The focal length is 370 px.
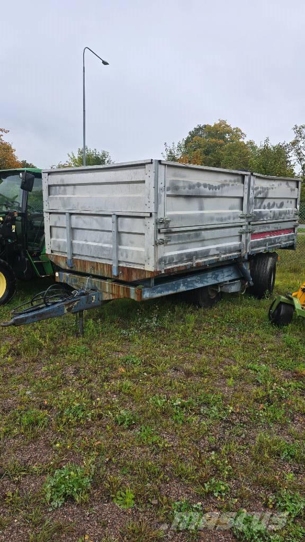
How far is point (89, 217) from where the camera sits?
473 cm

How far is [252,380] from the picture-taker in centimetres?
368

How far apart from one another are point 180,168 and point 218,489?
322 cm

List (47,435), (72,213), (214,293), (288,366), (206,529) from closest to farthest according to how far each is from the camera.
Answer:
1. (206,529)
2. (47,435)
3. (288,366)
4. (72,213)
5. (214,293)

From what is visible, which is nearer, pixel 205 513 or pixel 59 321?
pixel 205 513

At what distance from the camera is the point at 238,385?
3.59 meters

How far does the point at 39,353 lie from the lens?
4.22 m

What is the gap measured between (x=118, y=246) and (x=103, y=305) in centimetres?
157

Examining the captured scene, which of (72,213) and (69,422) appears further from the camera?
(72,213)

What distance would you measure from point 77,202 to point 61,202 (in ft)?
1.18

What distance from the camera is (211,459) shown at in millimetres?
2586

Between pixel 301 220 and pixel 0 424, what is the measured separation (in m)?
16.8

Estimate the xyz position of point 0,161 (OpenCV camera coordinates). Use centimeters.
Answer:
(-1183, -857, 2884)

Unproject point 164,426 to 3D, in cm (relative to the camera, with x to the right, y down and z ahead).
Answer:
(10, 123, 294)

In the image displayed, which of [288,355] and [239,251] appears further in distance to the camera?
[239,251]

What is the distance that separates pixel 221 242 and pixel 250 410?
265 centimetres

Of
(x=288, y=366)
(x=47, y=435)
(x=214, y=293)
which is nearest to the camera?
(x=47, y=435)

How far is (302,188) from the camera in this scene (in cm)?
2669

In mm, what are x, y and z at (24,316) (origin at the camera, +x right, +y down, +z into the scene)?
(-1378, 486, 3969)

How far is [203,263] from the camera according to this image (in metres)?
4.98

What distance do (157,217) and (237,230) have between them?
6.59 ft

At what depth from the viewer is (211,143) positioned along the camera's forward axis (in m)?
43.0

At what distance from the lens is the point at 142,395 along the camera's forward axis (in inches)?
132
